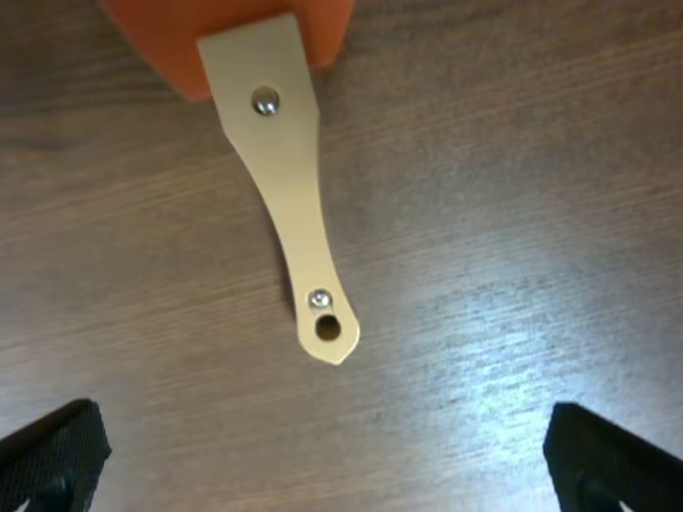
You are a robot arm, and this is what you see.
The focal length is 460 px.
Q1. Is point (679, 471) nearer than 90 mm to the camera or not? Yes or no?
A1. yes

Q2. What's the depth to point (228, 303)?
A2. ~196 mm

Q3. How far into the scene is point (606, 317), counting from the camera?
A3. ~203 mm

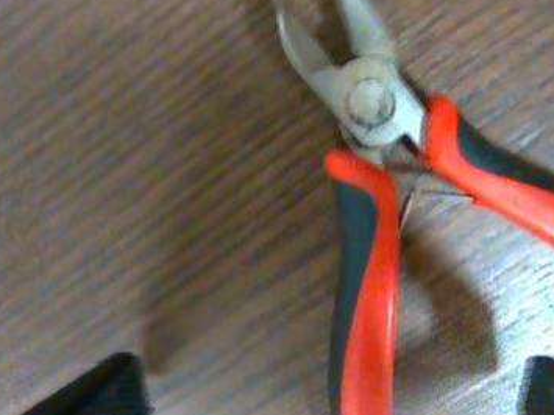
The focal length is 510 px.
Q4. Is point (456, 217) nearer than 40 mm to the camera or not? Yes or no?
A4. no

Q5. What's the depth to point (545, 152)?
A5. ~93 mm

Q6. How far into the scene is point (228, 270), counting from the camera?
A6. ~102 mm

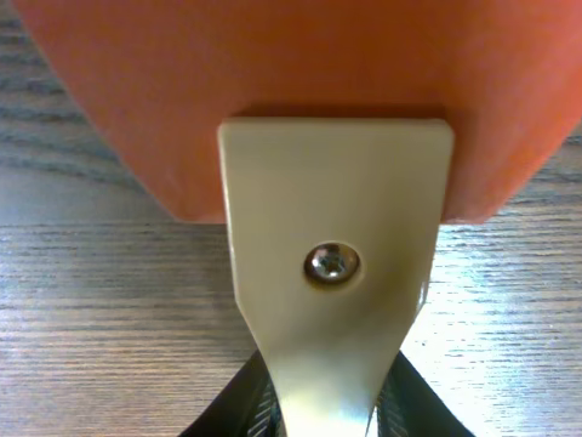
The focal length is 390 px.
Q7. Is point (183, 291) nearer than 70 mm to the camera or not? Yes or no?
A7. no

Q8. What's the depth to point (49, 285)?
A8. ~91 mm

Q9. How far into the scene is point (98, 308), counting from the camera?
A9. ~93 mm

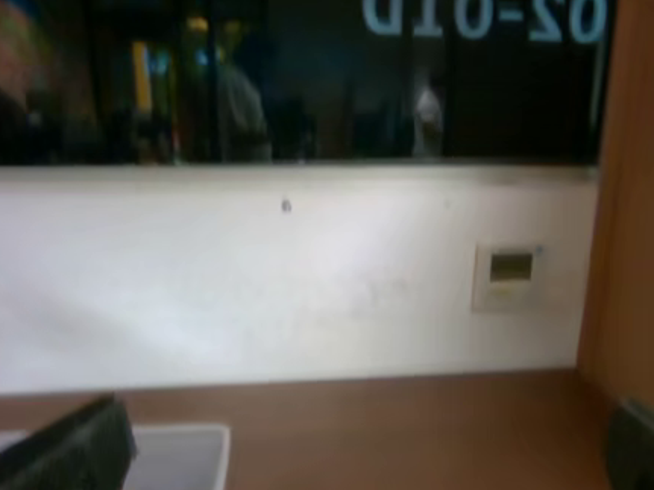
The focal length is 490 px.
Q10. Is point (471, 298) nearer than 400 mm to the camera or not? Yes or no?
A10. no

Q11. What's the depth to point (568, 366)?
A11. ~963 mm

Q12. How far into the scene is point (167, 144), counting from the camera?
A12. ~837 mm

